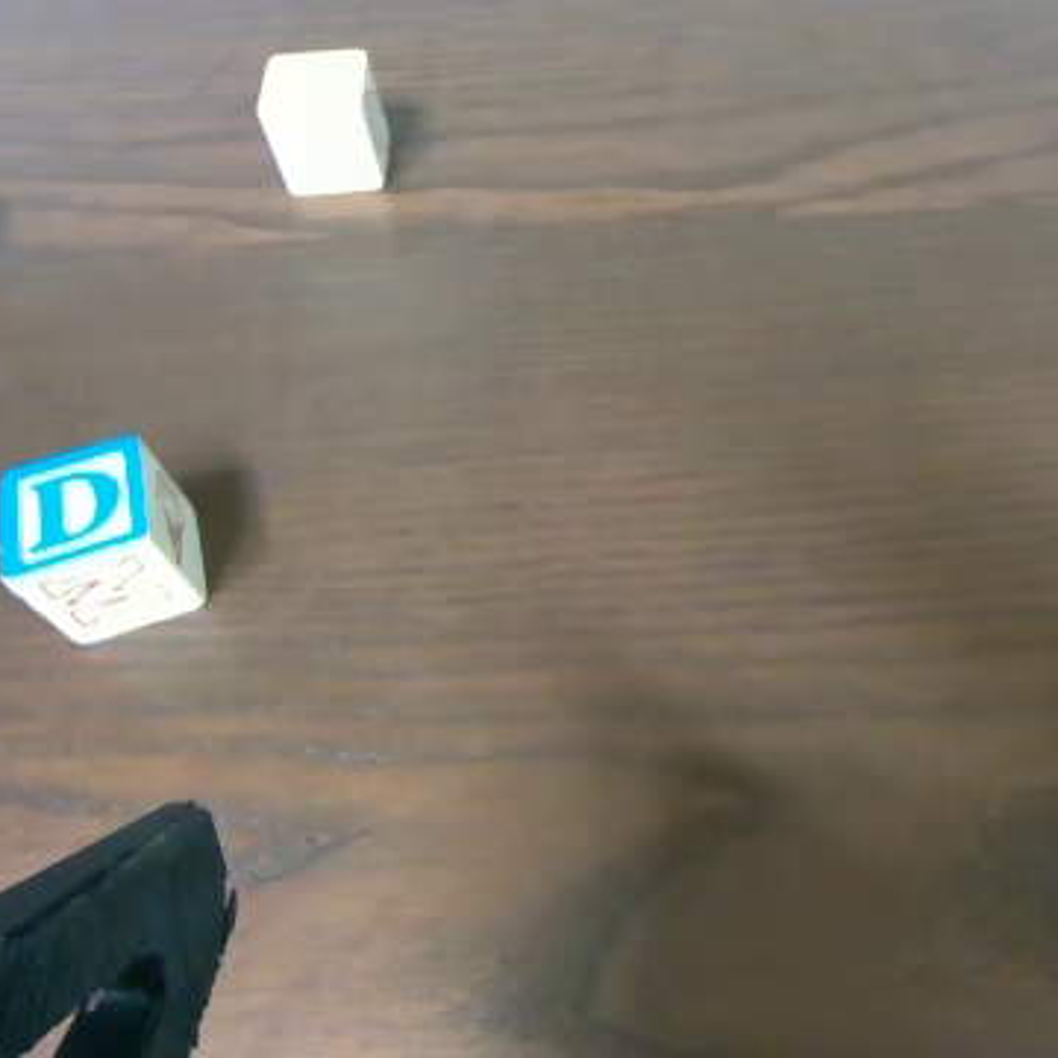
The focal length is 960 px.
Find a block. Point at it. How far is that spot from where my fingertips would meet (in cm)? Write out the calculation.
Where the fingertips would meet: at (671, 875), depth ≈ 9.5 cm
Block: at (98, 524), depth ≈ 19.6 cm
Ahead = object depth − fingertip depth = 19.6 − 9.5 = 10.1 cm
Right of the fingertips ≈ -11.9 cm
Down from the fingertips ≈ -3.5 cm
Straight-line distance = √(ahead² + right² + down²) = √(10.1² + (-11.9)² + (-3.5)²) = 16.0 cm
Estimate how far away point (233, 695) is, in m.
0.207
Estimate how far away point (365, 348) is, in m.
0.262
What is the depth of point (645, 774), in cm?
19.6
